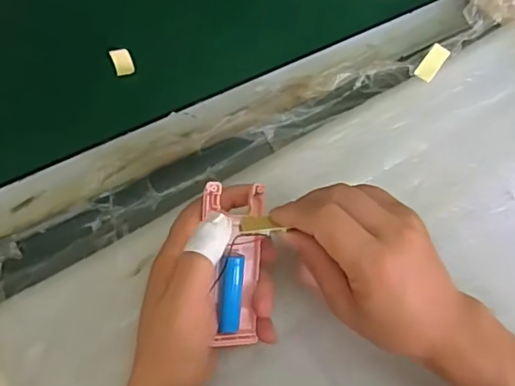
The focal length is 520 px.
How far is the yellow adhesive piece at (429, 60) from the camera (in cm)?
45.6
